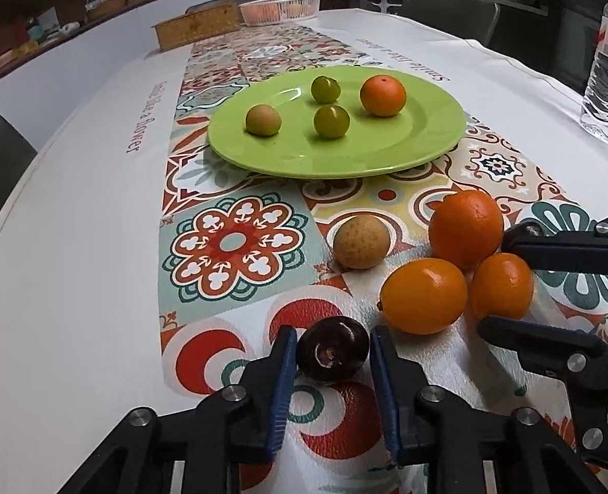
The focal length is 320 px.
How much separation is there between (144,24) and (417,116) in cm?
185.4

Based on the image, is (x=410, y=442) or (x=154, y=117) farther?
(x=154, y=117)

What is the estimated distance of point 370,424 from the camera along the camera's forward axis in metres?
0.11

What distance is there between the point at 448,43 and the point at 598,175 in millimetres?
448

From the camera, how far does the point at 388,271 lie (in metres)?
0.15

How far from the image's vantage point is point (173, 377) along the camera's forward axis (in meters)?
0.13

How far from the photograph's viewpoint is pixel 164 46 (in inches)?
29.26

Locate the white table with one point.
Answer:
(53, 275)

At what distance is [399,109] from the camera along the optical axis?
0.811 ft

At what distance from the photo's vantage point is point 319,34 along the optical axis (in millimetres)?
572

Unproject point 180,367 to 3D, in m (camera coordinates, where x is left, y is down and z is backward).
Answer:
(0.059, 0.056, -0.135)

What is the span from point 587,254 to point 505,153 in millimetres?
158

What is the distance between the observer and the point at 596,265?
90 mm

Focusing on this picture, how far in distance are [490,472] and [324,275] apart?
12.1 centimetres

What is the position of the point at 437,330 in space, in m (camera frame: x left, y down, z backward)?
(-0.055, 0.035, -0.119)

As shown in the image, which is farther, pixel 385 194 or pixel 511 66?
pixel 511 66

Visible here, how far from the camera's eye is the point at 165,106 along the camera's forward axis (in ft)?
1.23

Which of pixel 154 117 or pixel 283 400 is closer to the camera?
pixel 283 400
